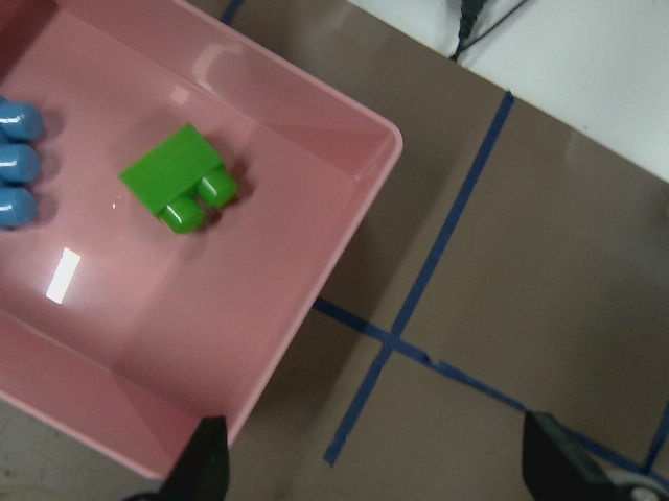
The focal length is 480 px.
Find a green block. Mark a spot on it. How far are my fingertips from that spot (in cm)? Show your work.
Where the fingertips would meet: pixel (373, 428), depth: about 16.0 cm
Green block: pixel (182, 169), depth: about 33.8 cm
Forward = object depth - fingertip depth = 33.8 - 16.0 = 17.8 cm
Right of the fingertips: about -12.2 cm
Down from the fingertips: about -11.5 cm
Straight-line distance = sqrt(forward^2 + right^2 + down^2) = sqrt(17.8^2 + (-12.2)^2 + (-11.5)^2) = 24.5 cm
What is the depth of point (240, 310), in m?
0.365
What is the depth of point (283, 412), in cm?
36.1
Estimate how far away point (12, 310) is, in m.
0.348
